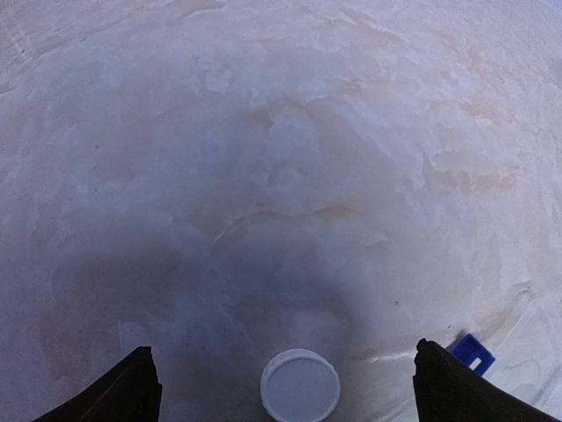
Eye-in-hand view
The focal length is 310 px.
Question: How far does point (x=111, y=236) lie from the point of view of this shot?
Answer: Roughly 12.1 centimeters.

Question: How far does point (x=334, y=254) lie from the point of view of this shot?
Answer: Roughly 12.9 centimeters.

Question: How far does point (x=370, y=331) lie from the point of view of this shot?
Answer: Roughly 12.0 centimeters.

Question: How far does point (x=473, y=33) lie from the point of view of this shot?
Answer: Roughly 20.0 centimeters.

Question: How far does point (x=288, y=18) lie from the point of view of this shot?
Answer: Roughly 17.4 centimeters.

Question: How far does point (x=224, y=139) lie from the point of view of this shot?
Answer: Roughly 14.1 centimeters.

